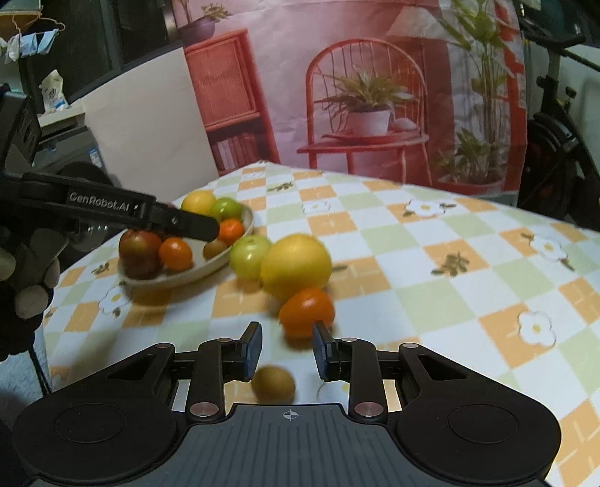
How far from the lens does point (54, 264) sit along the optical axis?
146 millimetres

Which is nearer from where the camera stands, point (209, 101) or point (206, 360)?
point (206, 360)

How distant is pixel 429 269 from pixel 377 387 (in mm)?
212

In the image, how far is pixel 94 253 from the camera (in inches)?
17.46

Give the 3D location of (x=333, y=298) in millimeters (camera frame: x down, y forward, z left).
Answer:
(32, 243, -41)

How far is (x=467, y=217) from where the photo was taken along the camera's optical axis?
0.998 feet

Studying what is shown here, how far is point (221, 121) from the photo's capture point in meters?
0.786

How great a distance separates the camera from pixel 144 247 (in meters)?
0.298

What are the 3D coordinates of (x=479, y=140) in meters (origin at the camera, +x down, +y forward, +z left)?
(-0.457, 0.793, -0.723)

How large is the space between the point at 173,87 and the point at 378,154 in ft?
2.914

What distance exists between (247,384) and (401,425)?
0.155m

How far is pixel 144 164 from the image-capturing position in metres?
1.141

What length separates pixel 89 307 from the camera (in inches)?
11.85

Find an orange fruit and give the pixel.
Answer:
(306, 311)

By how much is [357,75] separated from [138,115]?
942 millimetres

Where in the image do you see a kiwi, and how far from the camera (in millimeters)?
[272,384], 171 millimeters

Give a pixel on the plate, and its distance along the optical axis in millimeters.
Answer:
[209,268], 283 millimeters

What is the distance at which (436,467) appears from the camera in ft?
0.117

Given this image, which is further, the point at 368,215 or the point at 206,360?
the point at 368,215
